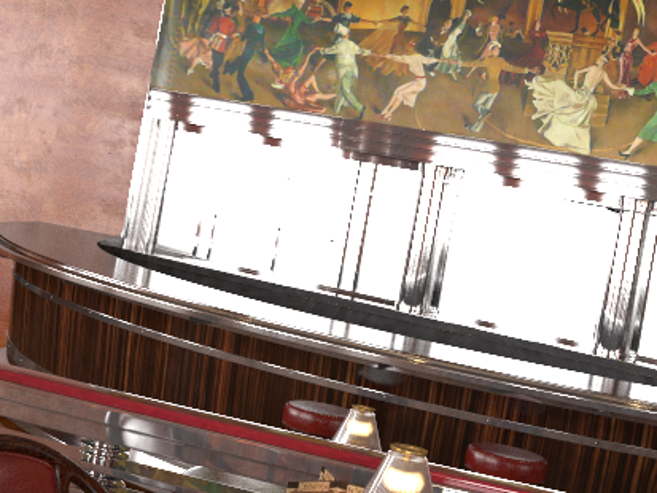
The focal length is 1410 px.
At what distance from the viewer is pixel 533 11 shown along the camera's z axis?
31.2 ft

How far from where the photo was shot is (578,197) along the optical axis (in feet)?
31.3

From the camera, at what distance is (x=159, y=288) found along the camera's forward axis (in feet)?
24.2

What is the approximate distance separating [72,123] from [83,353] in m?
3.46

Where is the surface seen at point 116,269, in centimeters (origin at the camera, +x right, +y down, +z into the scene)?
(-121, 13, 800)

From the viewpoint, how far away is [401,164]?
1012cm

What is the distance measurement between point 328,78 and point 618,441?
4.43 m

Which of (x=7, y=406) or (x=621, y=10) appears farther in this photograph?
(x=621, y=10)

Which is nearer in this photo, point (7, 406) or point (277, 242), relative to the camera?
point (7, 406)

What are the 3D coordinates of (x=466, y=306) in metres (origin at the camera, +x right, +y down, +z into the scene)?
(0.96, 0.41, 9.88)

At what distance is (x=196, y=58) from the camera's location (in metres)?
10.7

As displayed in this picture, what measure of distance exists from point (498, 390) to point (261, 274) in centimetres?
425

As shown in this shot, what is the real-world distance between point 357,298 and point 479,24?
82.3 inches

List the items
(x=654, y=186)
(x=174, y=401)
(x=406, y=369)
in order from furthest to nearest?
1. (x=654, y=186)
2. (x=174, y=401)
3. (x=406, y=369)

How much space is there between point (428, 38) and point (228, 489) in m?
7.41

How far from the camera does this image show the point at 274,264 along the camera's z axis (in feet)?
34.6

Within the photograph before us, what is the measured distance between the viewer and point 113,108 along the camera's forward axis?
10.9 m

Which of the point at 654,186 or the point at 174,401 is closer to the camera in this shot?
the point at 174,401

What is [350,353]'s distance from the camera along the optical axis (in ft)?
21.3

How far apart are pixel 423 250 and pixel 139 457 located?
120 inches

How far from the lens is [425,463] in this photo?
2214 millimetres

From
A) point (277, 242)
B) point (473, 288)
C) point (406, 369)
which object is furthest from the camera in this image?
point (277, 242)

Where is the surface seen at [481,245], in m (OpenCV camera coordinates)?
(1.06, -0.01, 9.84)
